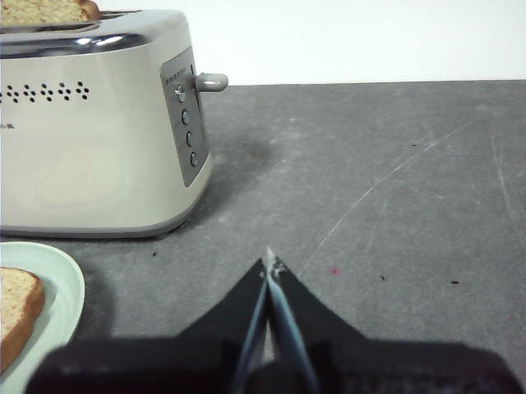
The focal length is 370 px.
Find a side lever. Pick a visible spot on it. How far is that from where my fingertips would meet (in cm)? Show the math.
Where the fingertips would meet: at (269, 267), depth ≈ 13.4 cm
Side lever: at (209, 80), depth ≈ 34.4 cm
Ahead = object depth − fingertip depth = 34.4 − 13.4 = 21.0 cm
Right of the fingertips ≈ -5.5 cm
Down from the fingertips ≈ -13.3 cm
Total distance = √(ahead² + right² + down²) = √(21.0² + (-5.5)² + (-13.3)²) = 25.5 cm
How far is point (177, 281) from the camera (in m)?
0.303
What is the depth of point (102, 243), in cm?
35.1
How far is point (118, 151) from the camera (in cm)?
29.1
